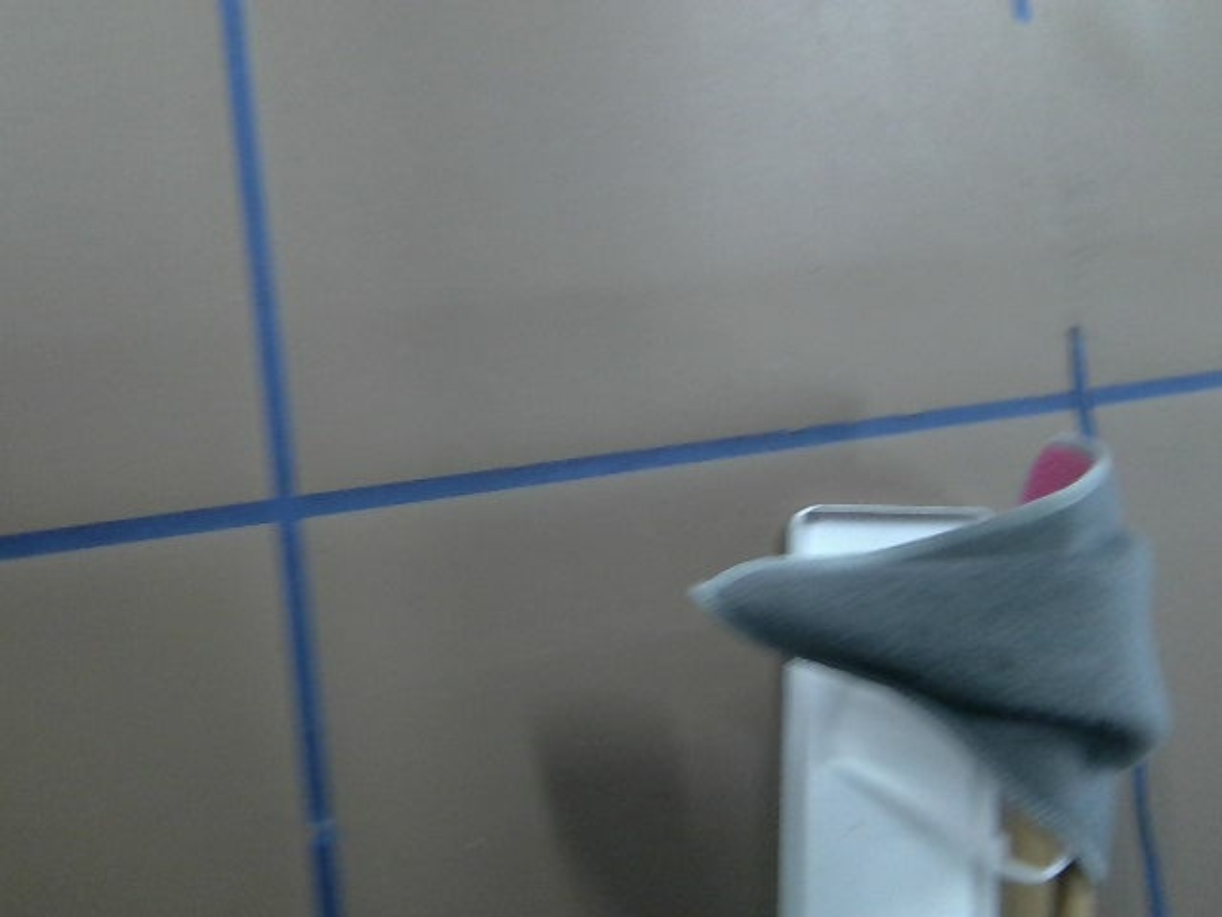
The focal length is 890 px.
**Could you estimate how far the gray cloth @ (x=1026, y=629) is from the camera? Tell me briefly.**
The depth of the gray cloth @ (x=1026, y=629) is 31.2 centimeters.

